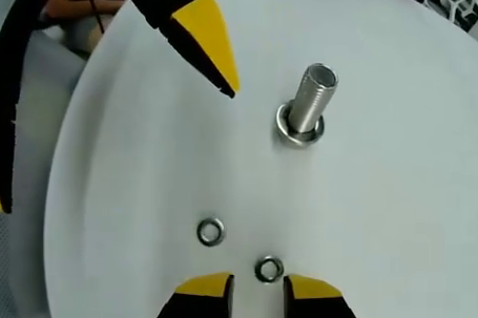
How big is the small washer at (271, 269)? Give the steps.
Actual span ≈ 2.0 cm
Opposite edges: (254, 269), (284, 269)
Span in pixels = 284 − 254 = 30 px
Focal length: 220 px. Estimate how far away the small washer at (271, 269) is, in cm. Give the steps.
Depth = focal length × actual span ÷ span in pixels = 220 × 2.0 ÷ 30 = 14.7 cm
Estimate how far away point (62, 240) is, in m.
0.137
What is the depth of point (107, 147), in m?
0.160
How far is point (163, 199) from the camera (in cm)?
15.0
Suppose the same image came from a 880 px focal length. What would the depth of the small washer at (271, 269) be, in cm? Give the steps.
Depth = focal length × actual span ÷ span in pixels = 880 × 2.0 ÷ 30 = 58.7 cm
